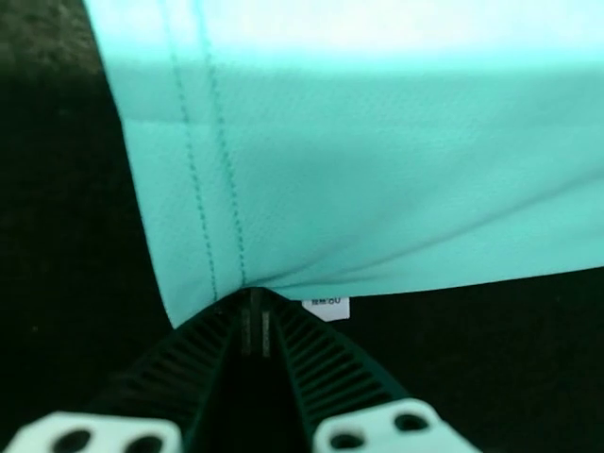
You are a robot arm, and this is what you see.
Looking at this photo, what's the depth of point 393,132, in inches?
About 4.3in

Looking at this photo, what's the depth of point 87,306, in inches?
About 4.9in

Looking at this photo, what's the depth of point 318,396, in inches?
About 3.3in

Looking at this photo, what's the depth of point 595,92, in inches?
About 4.3in

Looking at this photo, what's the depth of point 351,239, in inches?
About 4.7in

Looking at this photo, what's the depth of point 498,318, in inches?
About 5.4in

